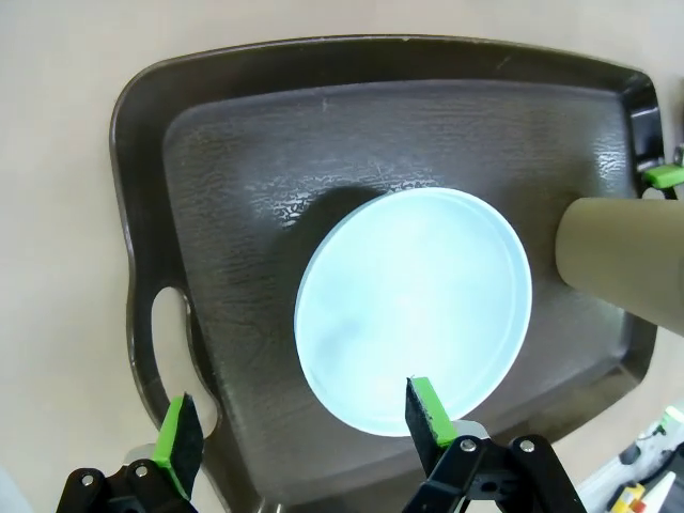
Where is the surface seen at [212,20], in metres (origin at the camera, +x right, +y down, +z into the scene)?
(-0.062, -0.124, 0.164)

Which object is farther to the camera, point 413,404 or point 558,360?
point 558,360

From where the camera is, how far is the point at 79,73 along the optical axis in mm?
151

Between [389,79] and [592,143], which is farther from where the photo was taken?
[592,143]

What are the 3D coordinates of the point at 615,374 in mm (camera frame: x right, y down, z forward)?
(268, 104, 290)

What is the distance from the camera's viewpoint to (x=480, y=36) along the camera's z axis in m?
0.201

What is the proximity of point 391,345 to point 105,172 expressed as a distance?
17.4 cm

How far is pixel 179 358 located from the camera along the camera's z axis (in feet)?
0.608

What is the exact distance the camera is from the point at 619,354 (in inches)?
11.60

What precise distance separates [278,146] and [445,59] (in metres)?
0.101

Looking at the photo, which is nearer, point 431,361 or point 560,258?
point 431,361

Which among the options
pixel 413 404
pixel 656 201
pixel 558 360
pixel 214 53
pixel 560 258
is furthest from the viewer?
pixel 558 360

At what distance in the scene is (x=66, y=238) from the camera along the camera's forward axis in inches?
6.54

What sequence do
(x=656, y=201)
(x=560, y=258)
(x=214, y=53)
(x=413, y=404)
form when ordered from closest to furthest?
(x=413, y=404) < (x=214, y=53) < (x=656, y=201) < (x=560, y=258)

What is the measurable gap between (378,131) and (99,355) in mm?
192

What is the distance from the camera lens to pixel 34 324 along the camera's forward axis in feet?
0.551

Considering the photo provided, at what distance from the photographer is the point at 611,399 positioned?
0.899ft

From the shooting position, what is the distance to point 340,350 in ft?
0.639

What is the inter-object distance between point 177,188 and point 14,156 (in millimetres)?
99

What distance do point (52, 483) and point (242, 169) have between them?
24.6 cm

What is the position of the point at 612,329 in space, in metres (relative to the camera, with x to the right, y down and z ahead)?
(0.250, 0.058, 0.281)

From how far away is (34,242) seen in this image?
161 mm

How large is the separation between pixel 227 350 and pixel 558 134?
0.251 metres
